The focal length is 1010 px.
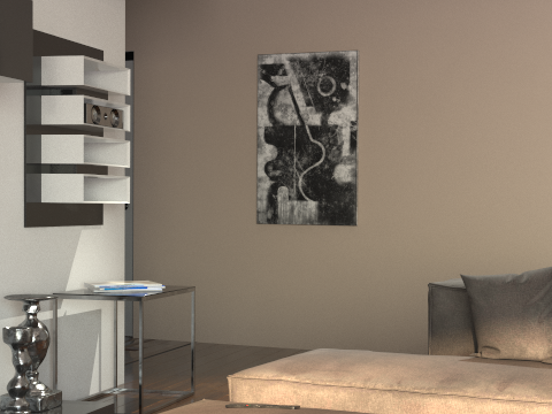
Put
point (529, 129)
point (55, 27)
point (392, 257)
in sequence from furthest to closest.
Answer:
point (392, 257) → point (529, 129) → point (55, 27)

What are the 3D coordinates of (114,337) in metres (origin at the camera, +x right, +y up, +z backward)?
(-0.84, -0.69, -5.48)

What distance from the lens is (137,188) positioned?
7.61m

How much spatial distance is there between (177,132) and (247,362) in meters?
1.91

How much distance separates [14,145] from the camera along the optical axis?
4.73 metres

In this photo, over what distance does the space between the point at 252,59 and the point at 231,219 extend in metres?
1.12

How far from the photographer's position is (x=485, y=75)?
6.35m

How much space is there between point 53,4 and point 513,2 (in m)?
2.83

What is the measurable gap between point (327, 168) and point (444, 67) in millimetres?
1046

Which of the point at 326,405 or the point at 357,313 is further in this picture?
the point at 357,313

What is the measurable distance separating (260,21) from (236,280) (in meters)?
1.81

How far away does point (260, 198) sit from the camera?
7.09 m

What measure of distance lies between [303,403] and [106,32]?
8.97ft

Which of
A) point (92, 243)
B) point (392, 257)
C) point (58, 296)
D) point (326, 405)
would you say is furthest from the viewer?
point (392, 257)

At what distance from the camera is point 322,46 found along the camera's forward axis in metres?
6.90

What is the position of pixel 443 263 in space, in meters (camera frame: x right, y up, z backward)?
(1.08, -0.37, -6.48)

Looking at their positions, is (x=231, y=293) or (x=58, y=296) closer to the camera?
(x=58, y=296)

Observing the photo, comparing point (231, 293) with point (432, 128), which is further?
point (231, 293)

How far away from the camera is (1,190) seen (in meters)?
4.65

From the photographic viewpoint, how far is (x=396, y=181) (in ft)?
21.8

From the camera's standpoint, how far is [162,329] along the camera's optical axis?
7503mm

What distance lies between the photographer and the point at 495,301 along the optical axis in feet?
12.3

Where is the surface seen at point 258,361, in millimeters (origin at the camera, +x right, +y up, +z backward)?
(-108, -975, -6434)
